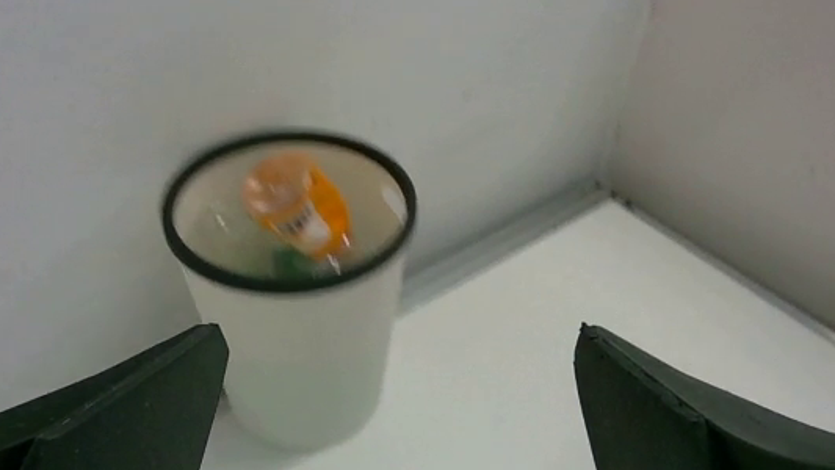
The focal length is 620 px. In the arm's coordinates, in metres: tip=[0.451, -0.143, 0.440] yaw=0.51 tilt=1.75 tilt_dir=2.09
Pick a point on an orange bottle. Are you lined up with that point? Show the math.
Orange bottle: pixel (287, 193)
Spot straight below the gripper: below the image
Error right in the image: about -0.086 m
Error up in the image: about 0.287 m
Image right, in the arm's axes = (cos(yaw), sin(yaw)) = (cos(0.51), sin(0.51)) = (0.873, 0.488)
Image up, in the arm's axes = (-sin(yaw), cos(yaw)) = (-0.488, 0.873)
Move = error right * image right + error up * image up = -0.086 * (0.873, 0.488) + 0.287 * (-0.488, 0.873) = (-0.215, 0.209) m
New position = tip + move = (0.451, -0.143) + (-0.215, 0.209) = (0.236, 0.066) m
Distance to move = sqrt((-0.215)^2 + 0.209^2) = 0.300 m
Lined up (within 0.02 m)? 0.300 >= 0.02, so no
